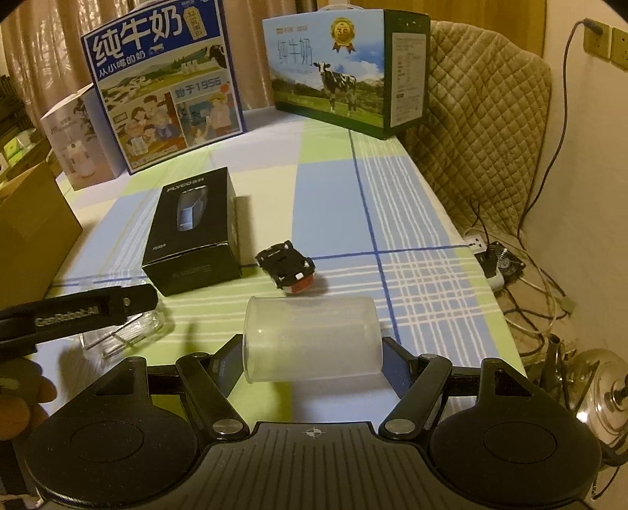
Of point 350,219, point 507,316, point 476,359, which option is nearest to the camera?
point 476,359

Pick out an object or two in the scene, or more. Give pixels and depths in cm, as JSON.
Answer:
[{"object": "cup", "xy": [312, 339], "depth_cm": 13.1}]

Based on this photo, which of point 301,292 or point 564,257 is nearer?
point 301,292

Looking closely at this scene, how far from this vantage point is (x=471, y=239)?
1.976 feet

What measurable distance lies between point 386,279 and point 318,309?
10.9 centimetres

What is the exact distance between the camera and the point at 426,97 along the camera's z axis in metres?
0.406

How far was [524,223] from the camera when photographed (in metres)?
0.668

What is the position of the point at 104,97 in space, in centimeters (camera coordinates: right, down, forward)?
(-32.8, -27.2, 30.9)

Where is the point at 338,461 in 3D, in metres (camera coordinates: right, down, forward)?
(0.005, 0.036, 0.047)

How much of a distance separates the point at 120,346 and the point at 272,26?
0.540 meters

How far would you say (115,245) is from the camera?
302 mm

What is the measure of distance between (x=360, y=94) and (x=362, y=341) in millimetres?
379

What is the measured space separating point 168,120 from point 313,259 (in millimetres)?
360

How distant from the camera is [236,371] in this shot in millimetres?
116

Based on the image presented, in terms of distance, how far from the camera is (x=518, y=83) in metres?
0.437

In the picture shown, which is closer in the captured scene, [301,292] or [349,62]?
[301,292]

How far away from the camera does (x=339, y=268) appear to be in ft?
0.809

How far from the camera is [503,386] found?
7.1 centimetres
